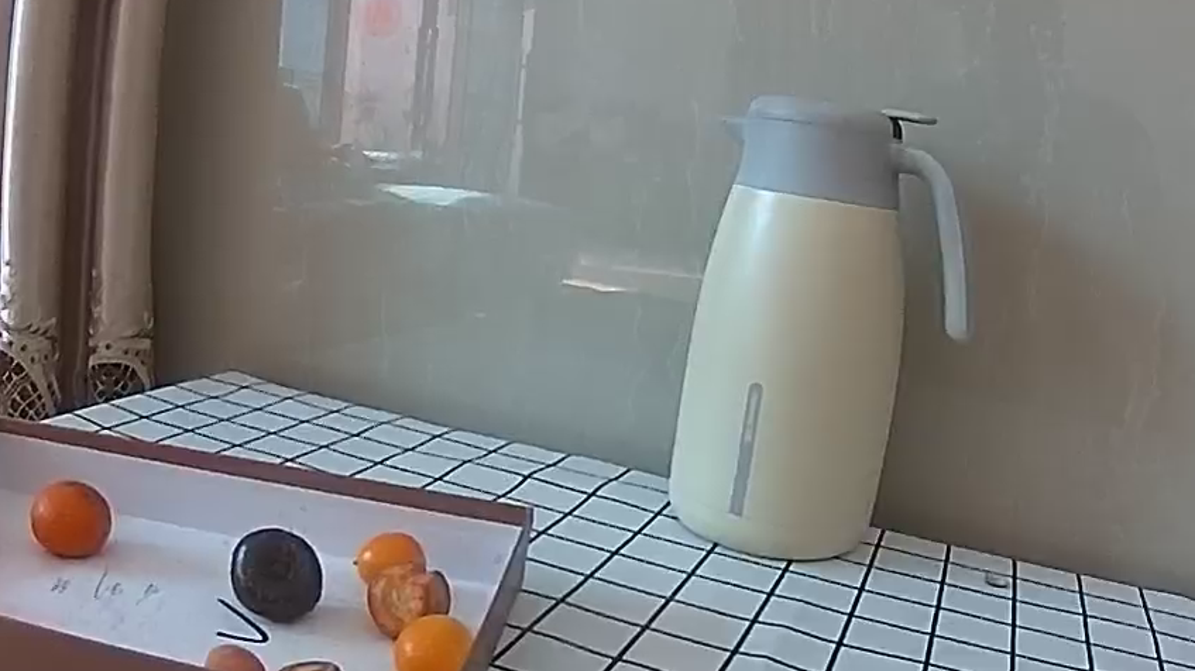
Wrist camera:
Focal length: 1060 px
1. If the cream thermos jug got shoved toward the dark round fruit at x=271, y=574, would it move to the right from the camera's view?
No
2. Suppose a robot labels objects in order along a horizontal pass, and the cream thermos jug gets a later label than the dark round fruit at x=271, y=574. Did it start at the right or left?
Left
